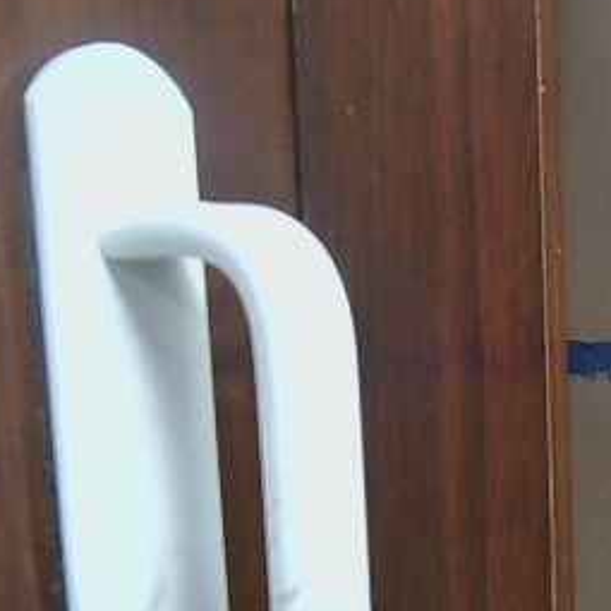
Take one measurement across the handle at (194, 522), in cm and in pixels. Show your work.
Physical size ≈ 4.0 cm
Edge pixels: (62, 533), (363, 508)
Apparent size = sqrt((363 - 62)^2 + (533 - 508)^2) = 302 px
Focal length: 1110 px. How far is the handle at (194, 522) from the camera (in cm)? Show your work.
Depth = focal length * physical size / apparent size = 1110 * 4.0 / 302 = 14.7 cm
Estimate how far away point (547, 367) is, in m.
0.29
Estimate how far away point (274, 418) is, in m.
0.14
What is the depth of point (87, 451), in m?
0.14
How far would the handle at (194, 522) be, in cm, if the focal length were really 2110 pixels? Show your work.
Depth = focal length * physical size / apparent size = 2110 * 4.0 / 302 = 27.9 cm
